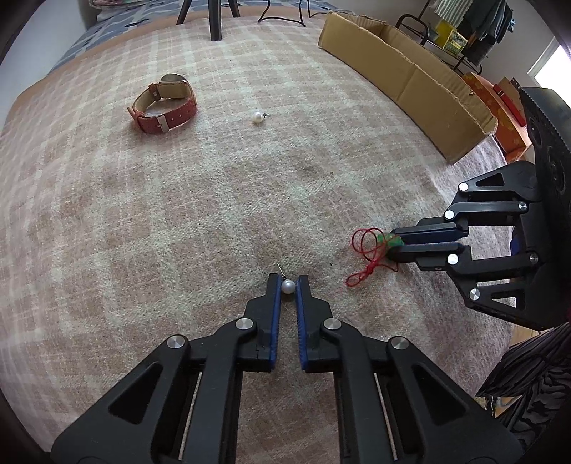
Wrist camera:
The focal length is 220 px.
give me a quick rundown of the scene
A beige, textured cloth is spread out with a few small accessories on it, including a watch and small white pearl-like pieces. Black gripper fingers reach in from the bottom around one of the pearl-like pieces, and a second black gripper on the right is at a thin red cord with green on it. A tan open box sits at the top right, with more clutter behind it.
Using depth, how far is the spot near (213, 213) from the red-strapped watch near (164, 105)?
I'd say 12.4 centimeters.
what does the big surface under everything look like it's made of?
It looks like a crinkled, woven fabric.
